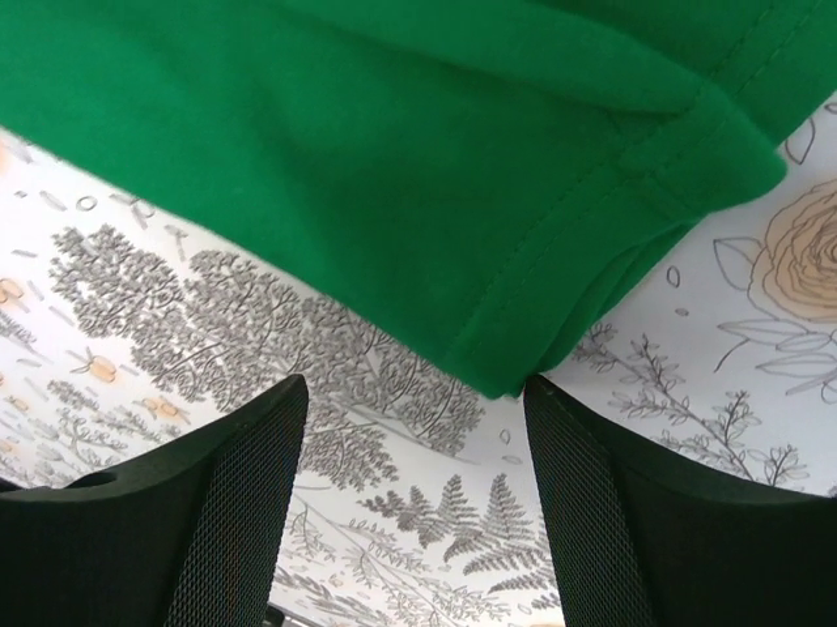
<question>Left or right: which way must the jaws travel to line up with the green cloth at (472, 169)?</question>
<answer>right</answer>
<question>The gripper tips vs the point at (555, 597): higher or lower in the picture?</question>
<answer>higher</answer>
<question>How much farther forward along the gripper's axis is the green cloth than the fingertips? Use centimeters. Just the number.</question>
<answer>1.5</answer>
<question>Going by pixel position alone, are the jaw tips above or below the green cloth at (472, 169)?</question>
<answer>below</answer>
